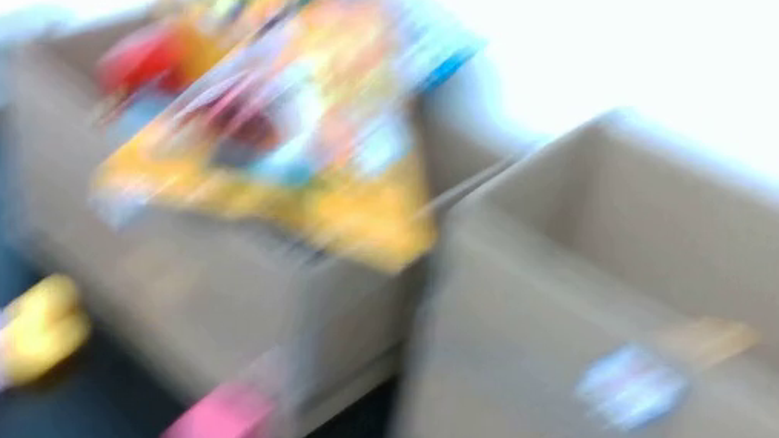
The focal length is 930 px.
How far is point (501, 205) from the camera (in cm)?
54.7
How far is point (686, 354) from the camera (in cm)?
43.8
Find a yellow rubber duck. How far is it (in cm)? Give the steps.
Location: (46, 328)
Edges: (17, 298), (62, 362)
Span in pixels = √((62 − 17)² + (362 − 298)²) = 78 px
True span ≈ 5.1 cm
Distance = focal length × true span / span in pixels = 930 × 5.1 / 78 = 60.8 cm
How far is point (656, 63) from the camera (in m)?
0.60
